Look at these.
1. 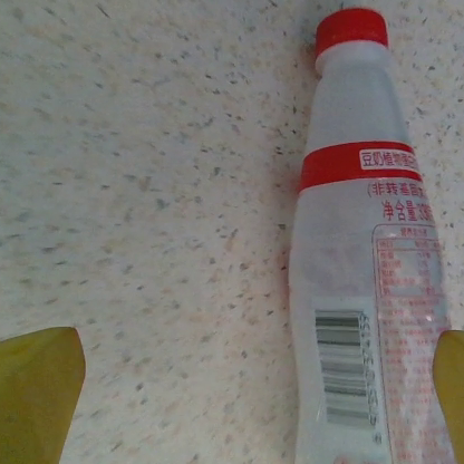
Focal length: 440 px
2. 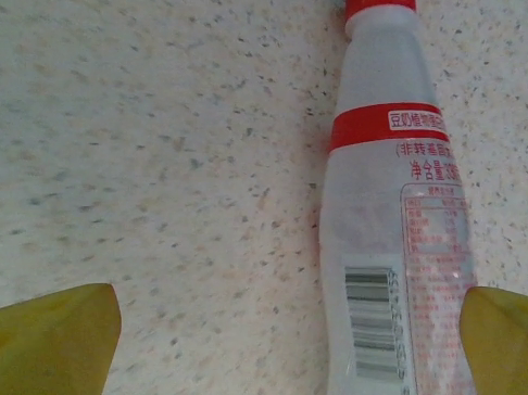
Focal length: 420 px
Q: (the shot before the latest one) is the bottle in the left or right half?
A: right
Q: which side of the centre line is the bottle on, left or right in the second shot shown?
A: right
